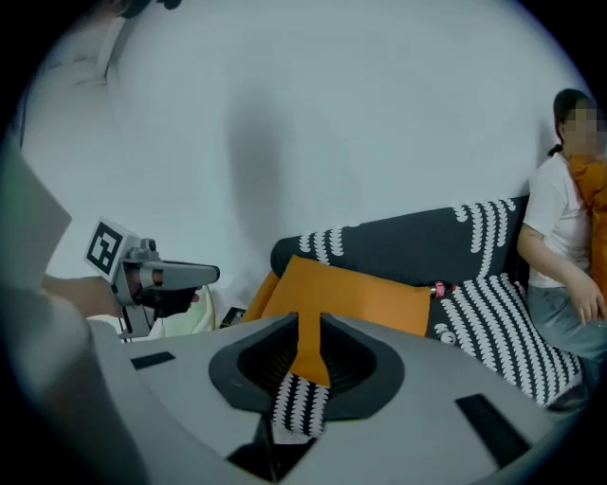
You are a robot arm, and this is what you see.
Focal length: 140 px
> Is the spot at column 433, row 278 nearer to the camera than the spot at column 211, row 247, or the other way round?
the spot at column 433, row 278
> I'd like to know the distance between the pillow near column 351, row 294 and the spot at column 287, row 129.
569 mm
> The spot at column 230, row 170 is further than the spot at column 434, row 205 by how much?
148 mm
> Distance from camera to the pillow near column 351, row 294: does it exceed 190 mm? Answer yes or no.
yes
